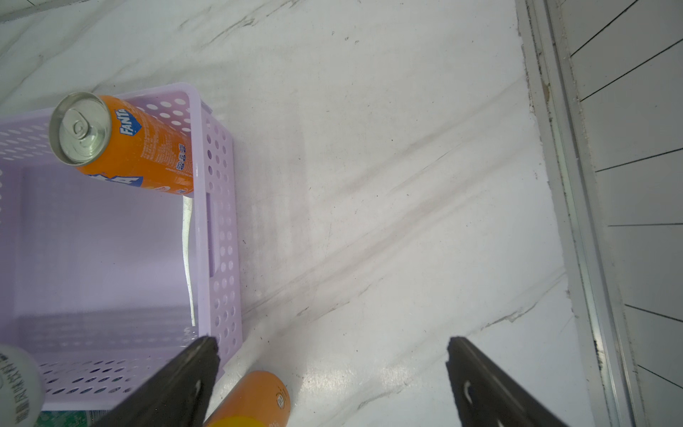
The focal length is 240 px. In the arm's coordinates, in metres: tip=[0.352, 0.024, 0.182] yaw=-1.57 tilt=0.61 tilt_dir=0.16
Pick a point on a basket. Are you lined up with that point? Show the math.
Basket: pixel (98, 263)
Going straight down, the gripper lands at: (351, 285)
Error right in the picture ≈ -0.317 m
Error up in the picture ≈ 0.019 m
Picture right, in the arm's axes = (cos(yaw), sin(yaw)) = (cos(-1.57), sin(-1.57)) = (0.001, -1.000)
Picture up, in the arm's axes = (-sin(yaw), cos(yaw)) = (1.000, 0.001)
Move = error right × picture right + error up × picture up = -0.317 × (0.001, -1.000) + 0.019 × (1.000, 0.001) = (0.019, 0.317) m
Goal = tip + move = (0.352, 0.024) + (0.019, 0.317) = (0.371, 0.341) m
Distance to move = √(0.019² + 0.317²) = 0.318 m
Lined up (within 0.02 m)? 0.318 ≥ 0.02, so no
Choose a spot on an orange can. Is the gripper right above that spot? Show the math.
Orange can: pixel (107, 138)
Going straight down, the gripper lands at: (351, 285)
Error right in the picture ≈ -0.177 m
Error up in the picture ≈ 0.112 m
Picture right, in the arm's axes = (cos(yaw), sin(yaw)) = (cos(-1.57), sin(-1.57)) = (0.001, -1.000)
Picture up, in the arm's axes = (-sin(yaw), cos(yaw)) = (1.000, 0.001)
Move = error right × picture right + error up × picture up = -0.177 × (0.001, -1.000) + 0.112 × (1.000, 0.001) = (0.112, 0.177) m
Goal = tip + move = (0.352, 0.024) + (0.112, 0.177) = (0.464, 0.201) m
Distance to move = √(0.112² + 0.177²) = 0.209 m
Lined up (within 0.02 m)? 0.209 ≥ 0.02, so no
